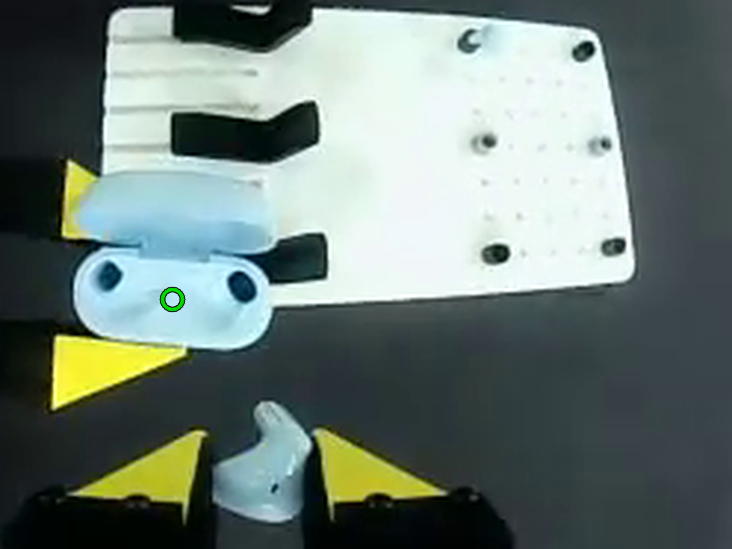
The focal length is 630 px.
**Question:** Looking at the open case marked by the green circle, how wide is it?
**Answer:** 0.042 m.

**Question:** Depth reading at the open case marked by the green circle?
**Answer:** 0.152 m.

